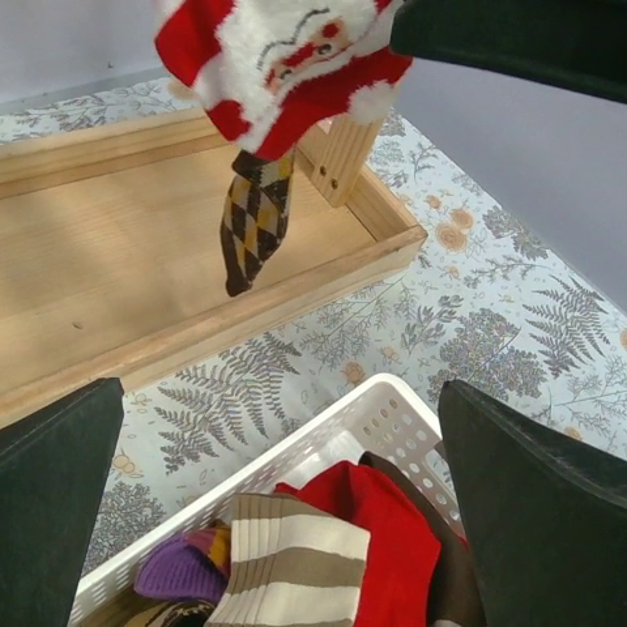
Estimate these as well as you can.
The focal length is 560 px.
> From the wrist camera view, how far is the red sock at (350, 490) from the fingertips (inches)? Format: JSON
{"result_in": 9}
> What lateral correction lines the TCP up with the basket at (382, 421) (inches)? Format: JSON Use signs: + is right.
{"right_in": 3}
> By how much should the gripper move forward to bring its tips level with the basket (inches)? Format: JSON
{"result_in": 5}
